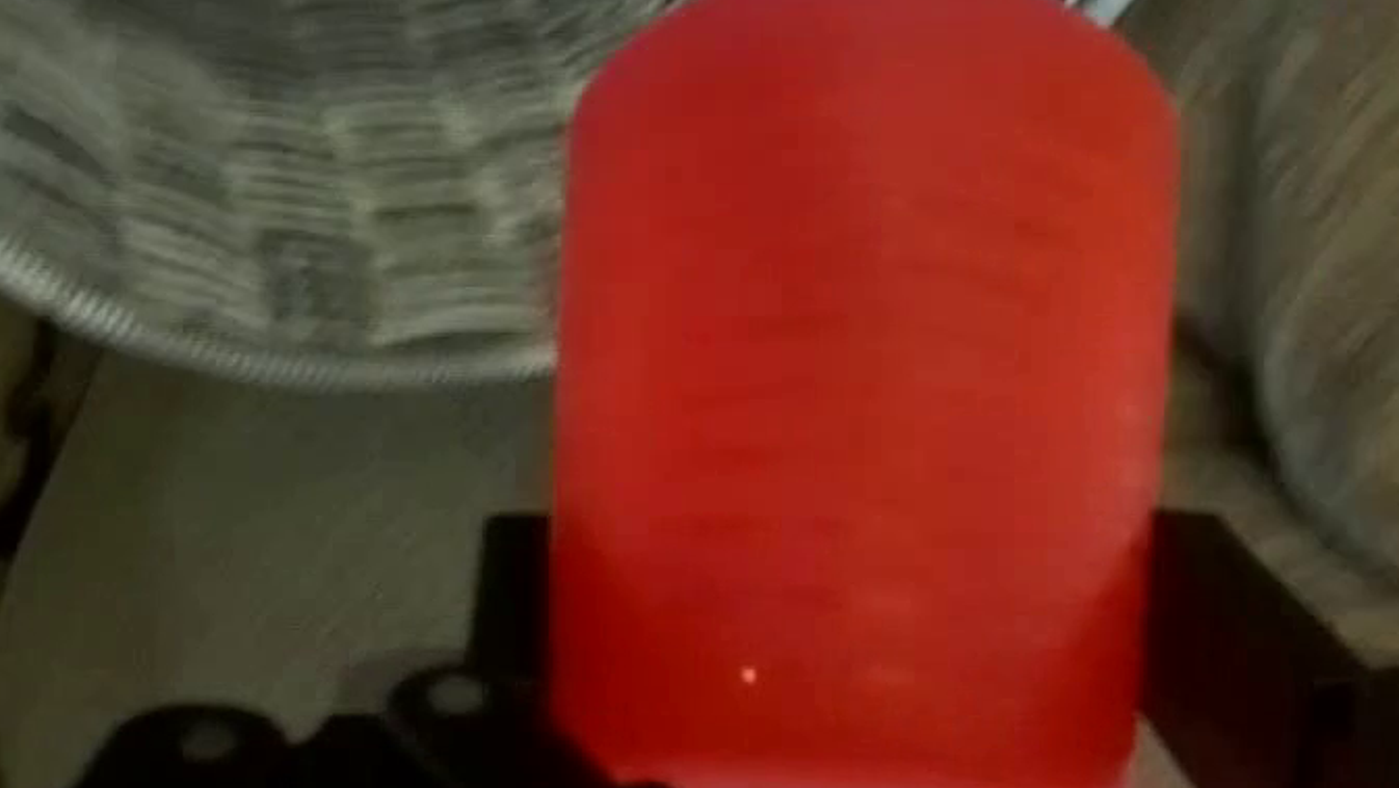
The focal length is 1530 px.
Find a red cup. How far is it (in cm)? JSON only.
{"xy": [876, 144], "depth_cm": 13.5}
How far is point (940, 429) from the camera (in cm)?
13.3
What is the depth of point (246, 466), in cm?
55.1
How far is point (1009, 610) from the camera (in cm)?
13.4
